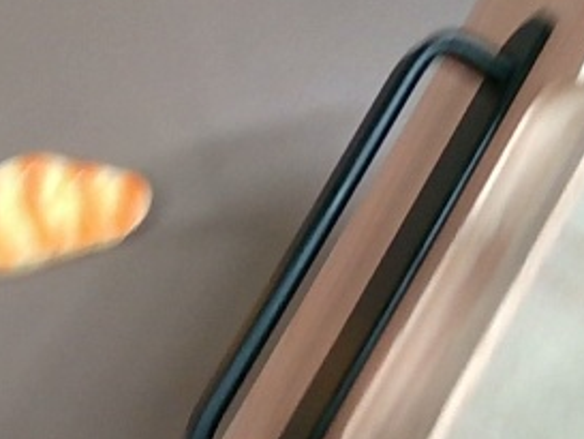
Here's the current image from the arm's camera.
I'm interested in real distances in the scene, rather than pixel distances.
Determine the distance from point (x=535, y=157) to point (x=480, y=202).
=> roughly 2.0 cm
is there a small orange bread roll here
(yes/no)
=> yes
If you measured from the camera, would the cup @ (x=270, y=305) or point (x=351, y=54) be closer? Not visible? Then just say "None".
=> None
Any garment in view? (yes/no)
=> no
